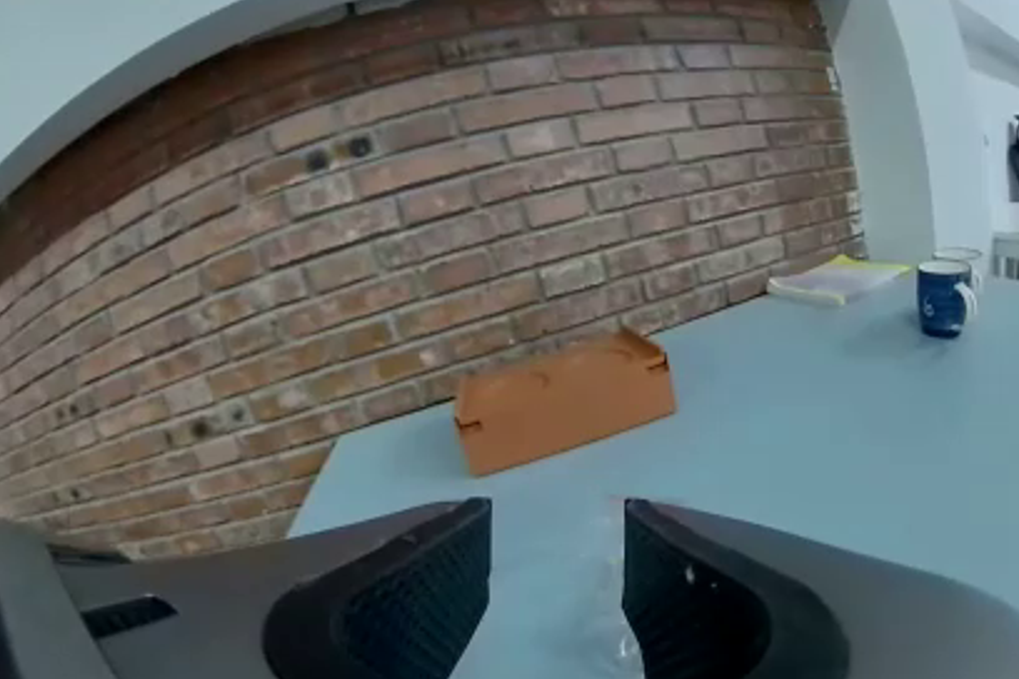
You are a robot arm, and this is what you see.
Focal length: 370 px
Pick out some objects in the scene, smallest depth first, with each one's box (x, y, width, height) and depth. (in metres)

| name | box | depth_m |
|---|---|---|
| clear plastic object | [579, 542, 63, 135] | 0.193 |
| orange cardboard box | [455, 330, 222, 147] | 0.396 |
| paper stack | [767, 255, 142, 52] | 0.628 |

